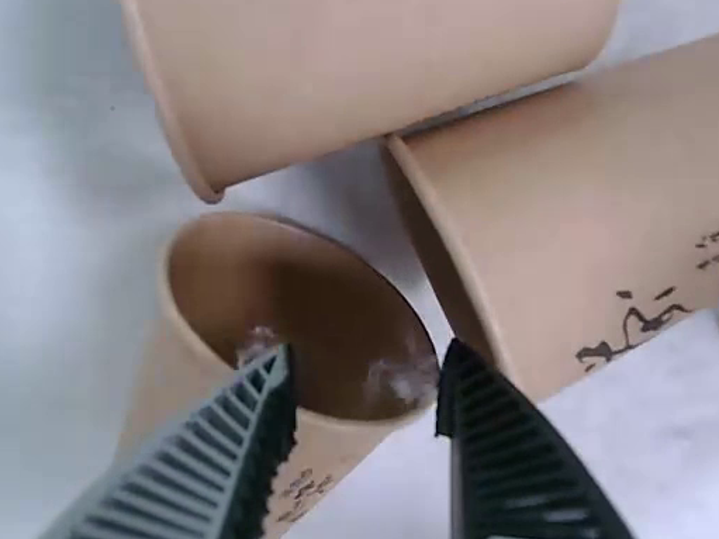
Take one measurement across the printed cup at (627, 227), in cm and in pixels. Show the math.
Physical size ≈ 5.6 cm
Edge pixels: (580, 80), (660, 330)
Size in pixels = √((660 − 580)² + (330 − 80)²) = 262 px
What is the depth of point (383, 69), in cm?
11.3
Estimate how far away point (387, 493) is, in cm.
23.4
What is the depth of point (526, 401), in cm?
11.1
